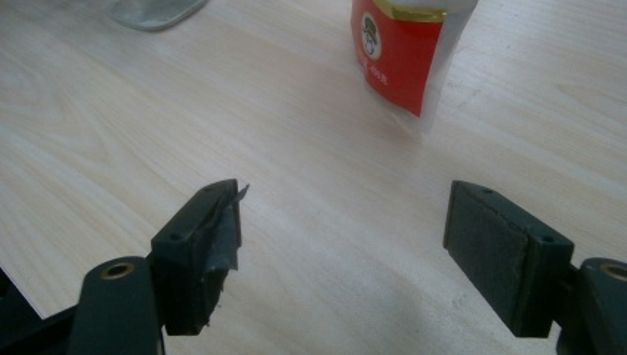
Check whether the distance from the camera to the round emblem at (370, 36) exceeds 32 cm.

No.

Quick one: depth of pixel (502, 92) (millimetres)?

191 mm, roughly.

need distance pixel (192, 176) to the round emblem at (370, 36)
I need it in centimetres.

It's about 11.4 cm.

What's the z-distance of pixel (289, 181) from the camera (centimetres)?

16.2 cm.

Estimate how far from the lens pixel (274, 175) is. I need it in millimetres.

Maybe 165 mm.

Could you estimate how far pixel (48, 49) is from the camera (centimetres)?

That's 23.6 cm.

